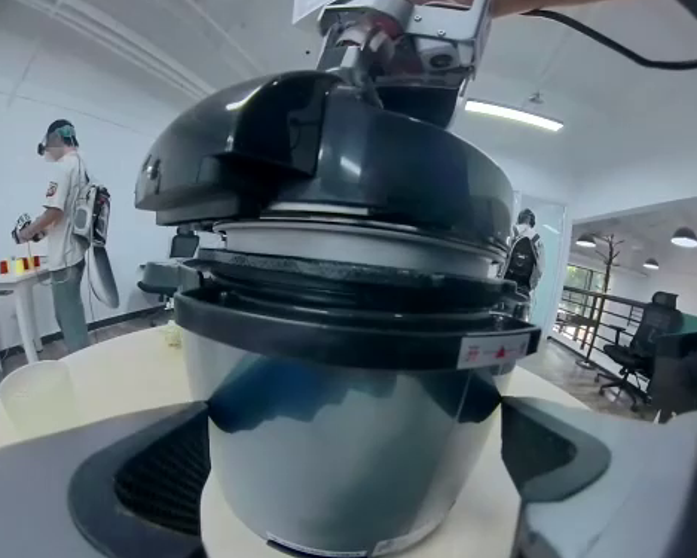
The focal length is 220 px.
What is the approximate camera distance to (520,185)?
10.129ft

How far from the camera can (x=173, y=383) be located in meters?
0.284

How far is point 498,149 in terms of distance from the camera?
3094 millimetres

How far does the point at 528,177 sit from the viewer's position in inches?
119.42

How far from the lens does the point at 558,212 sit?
2966 millimetres

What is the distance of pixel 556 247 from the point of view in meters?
3.048

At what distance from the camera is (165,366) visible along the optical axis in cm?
32.2

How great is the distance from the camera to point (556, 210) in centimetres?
297.1
